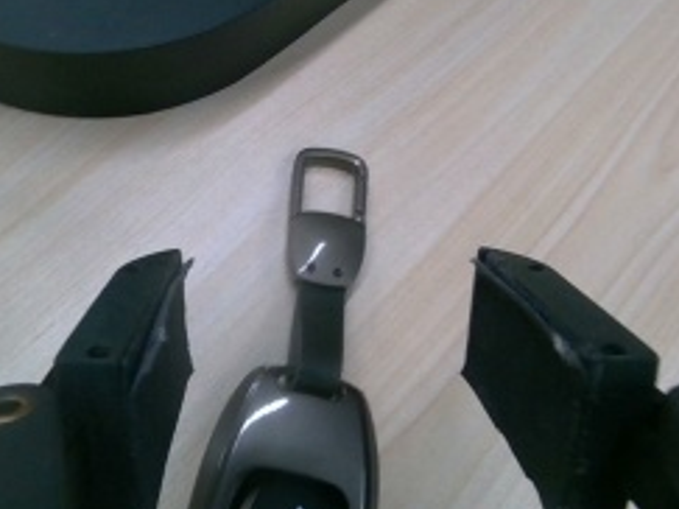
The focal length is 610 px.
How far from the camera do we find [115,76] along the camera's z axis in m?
0.15

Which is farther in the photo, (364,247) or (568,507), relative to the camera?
(364,247)

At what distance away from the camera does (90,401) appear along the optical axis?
6.8 cm

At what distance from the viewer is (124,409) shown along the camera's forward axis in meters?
0.07

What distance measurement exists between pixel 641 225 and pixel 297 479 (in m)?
0.13

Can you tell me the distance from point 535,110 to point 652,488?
0.15 meters

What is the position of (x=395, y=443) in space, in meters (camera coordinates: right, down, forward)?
(0.014, 0.047, 0.154)

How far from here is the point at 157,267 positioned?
93 millimetres

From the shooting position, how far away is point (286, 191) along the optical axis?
172 millimetres

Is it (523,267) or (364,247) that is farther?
(364,247)

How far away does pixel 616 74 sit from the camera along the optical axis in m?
0.21

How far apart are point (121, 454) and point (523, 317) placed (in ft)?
0.18

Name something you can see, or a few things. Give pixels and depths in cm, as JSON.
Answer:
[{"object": "grey key fob", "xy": [280, 479], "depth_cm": 12.8}]

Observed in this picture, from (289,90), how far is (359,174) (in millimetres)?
36

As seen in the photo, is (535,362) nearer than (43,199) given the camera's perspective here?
Yes

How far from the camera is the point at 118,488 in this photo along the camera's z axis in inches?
2.81

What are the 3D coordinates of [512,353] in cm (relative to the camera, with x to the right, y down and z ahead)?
(2.5, 1.4, 9.1)

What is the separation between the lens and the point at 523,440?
88mm
